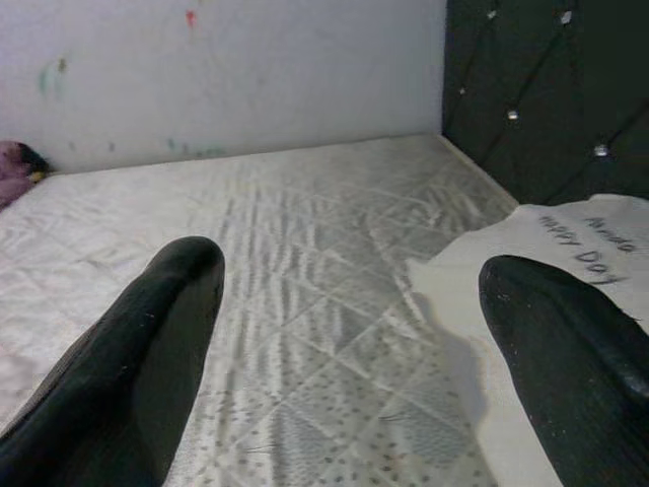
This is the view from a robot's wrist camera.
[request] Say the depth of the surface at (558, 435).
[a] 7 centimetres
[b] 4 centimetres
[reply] a
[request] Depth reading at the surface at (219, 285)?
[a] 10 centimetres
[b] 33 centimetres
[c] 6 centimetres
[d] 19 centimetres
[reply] a
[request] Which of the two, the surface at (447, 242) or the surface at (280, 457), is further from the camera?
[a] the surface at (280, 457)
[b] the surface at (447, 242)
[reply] b
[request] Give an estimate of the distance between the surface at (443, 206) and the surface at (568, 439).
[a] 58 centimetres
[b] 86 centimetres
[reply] b
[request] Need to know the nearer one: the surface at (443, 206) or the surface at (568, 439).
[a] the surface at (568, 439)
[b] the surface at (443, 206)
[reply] a
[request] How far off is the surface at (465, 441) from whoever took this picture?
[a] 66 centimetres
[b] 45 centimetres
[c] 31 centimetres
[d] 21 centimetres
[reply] b
